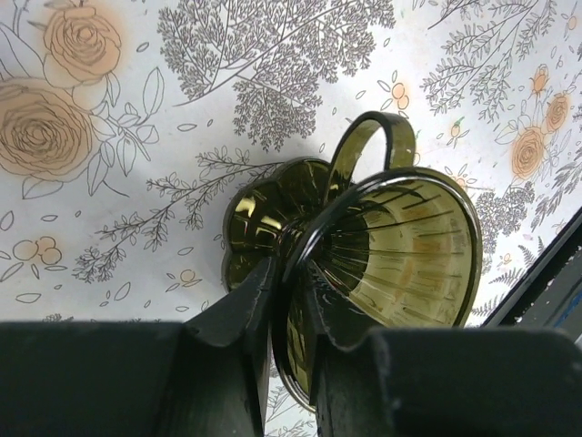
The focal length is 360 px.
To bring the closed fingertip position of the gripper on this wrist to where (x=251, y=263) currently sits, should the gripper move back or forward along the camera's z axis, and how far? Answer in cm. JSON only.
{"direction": "forward", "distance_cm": 4.0}

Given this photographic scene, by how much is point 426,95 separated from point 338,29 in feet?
0.242

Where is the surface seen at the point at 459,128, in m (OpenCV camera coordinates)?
(0.116, -0.064, 0.244)

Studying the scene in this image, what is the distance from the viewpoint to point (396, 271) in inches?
6.99

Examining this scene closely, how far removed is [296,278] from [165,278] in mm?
98

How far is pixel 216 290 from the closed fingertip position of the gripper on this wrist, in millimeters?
67

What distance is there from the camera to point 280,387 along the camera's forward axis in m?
0.239

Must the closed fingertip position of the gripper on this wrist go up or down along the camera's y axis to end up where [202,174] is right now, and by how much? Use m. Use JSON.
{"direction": "up", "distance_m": 0.043}

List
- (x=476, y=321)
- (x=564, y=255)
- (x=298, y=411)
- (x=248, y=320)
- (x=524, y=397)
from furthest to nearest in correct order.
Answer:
(x=564, y=255) > (x=476, y=321) > (x=298, y=411) > (x=248, y=320) > (x=524, y=397)

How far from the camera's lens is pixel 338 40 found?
0.189m

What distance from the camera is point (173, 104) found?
0.535 feet

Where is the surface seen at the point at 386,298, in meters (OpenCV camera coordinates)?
(0.048, 0.039, 0.180)

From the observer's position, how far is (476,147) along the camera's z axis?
0.257 m

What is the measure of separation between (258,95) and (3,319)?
0.157 metres

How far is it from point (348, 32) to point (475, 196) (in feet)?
0.523

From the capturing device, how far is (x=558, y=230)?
33.7 cm

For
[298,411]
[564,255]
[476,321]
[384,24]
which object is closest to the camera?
[384,24]

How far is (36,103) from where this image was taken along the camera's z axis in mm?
141

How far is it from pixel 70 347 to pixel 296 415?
0.255 m

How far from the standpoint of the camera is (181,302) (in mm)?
191

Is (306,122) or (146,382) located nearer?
(146,382)

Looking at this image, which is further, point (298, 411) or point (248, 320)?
point (298, 411)

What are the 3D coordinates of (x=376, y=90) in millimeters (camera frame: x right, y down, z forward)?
(49, -77, 207)

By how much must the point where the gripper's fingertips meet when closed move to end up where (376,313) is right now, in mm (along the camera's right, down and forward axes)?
(45, 28, 32)

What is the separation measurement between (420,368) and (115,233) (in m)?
0.166

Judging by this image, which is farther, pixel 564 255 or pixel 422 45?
pixel 564 255

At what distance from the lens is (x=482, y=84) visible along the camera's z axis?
0.794ft
